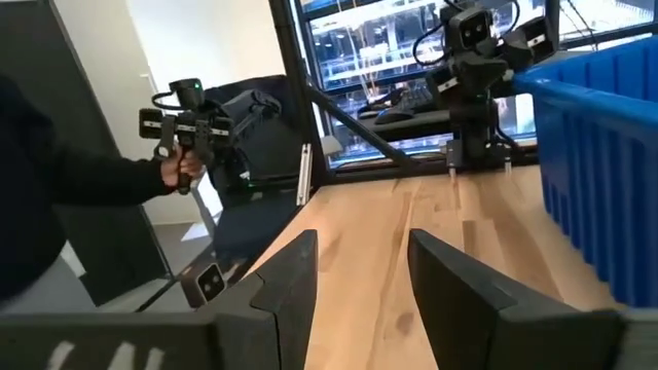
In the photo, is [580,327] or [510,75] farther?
[510,75]

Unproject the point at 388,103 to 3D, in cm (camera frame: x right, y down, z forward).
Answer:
(20.9, -32.5, 130.4)

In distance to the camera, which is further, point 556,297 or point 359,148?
point 359,148

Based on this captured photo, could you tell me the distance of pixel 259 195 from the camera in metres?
0.90

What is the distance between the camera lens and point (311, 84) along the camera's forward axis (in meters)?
0.76

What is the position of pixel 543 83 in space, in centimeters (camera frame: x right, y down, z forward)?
(21.5, -10.6, 34.1)

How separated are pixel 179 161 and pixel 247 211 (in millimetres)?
243

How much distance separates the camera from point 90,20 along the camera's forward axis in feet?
7.12

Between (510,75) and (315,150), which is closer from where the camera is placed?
(510,75)

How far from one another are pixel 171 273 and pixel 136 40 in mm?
1606

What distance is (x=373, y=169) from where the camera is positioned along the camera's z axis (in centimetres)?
81.5

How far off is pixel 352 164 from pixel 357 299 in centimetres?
49.2

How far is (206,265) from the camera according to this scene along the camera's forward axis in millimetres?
437

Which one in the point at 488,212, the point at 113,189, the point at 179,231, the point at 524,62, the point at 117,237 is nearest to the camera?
the point at 524,62

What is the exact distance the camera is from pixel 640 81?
0.43 metres

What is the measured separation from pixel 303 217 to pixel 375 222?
0.524 feet

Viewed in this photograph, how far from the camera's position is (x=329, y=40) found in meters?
3.35

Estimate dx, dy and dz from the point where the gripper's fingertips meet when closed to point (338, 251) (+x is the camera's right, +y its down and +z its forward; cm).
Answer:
(-0.4, 8.0, 40.2)

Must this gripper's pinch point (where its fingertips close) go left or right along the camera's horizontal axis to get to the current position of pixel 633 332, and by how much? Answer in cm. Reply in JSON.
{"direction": "right", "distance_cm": 2.2}

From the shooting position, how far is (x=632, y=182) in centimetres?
22.9

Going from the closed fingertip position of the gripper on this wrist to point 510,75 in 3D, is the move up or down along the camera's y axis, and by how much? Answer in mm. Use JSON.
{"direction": "up", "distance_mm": 179}

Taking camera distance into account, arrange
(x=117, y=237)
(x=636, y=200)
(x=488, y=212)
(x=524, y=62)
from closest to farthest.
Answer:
(x=636, y=200)
(x=524, y=62)
(x=488, y=212)
(x=117, y=237)

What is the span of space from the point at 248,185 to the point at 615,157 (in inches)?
31.03

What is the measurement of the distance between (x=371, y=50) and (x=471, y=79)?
3.03 metres

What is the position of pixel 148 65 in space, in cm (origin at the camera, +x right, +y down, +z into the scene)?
(-124.5, -81.2, 221.7)

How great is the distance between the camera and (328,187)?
31.77 inches

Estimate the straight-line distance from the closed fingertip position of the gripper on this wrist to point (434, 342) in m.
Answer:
0.04
